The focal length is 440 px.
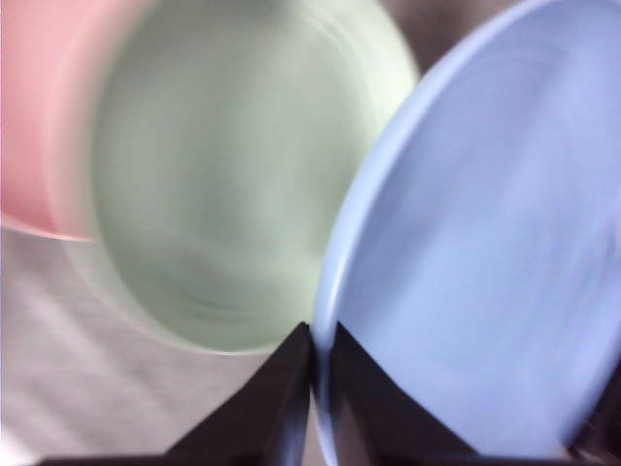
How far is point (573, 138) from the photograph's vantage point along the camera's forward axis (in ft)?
0.595

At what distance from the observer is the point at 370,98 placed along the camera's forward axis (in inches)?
10.09

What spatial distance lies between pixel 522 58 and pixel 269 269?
0.170 meters

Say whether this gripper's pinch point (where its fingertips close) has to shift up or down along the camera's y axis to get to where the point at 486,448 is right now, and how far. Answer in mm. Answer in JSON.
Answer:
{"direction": "down", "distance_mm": 62}

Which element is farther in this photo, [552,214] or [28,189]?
[28,189]

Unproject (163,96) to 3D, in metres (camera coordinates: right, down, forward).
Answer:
(-0.071, -0.062, 0.203)

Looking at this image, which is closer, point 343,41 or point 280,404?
point 280,404

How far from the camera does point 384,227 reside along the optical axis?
146mm

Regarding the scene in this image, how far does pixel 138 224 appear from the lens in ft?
0.673

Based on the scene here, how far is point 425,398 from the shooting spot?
17.0 centimetres

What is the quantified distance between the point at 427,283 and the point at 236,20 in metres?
0.148

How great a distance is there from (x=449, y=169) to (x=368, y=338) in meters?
0.067

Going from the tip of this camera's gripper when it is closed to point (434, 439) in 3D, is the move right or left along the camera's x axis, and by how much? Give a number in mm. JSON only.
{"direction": "right", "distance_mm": 17}

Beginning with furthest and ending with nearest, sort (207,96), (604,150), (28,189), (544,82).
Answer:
1. (28,189)
2. (207,96)
3. (604,150)
4. (544,82)

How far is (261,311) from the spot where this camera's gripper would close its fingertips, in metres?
0.136

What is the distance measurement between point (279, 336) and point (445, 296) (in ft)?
0.367

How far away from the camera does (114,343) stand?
35.3 cm

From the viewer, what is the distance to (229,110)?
222 mm

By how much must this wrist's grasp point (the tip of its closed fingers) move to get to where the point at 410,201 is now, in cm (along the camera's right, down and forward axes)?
(3.1, -4.0, 2.8)

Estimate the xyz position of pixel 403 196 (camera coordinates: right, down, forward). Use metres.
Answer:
(0.029, -0.012, 0.148)

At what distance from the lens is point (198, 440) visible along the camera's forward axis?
7.0 centimetres

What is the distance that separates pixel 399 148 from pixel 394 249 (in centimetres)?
3.8

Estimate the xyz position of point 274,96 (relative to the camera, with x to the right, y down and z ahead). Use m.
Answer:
(-0.024, -0.072, 0.234)

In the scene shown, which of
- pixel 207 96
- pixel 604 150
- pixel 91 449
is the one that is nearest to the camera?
pixel 604 150

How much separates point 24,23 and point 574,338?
0.364 meters

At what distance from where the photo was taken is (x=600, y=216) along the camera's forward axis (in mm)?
200

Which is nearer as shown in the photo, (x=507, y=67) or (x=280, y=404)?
(x=280, y=404)
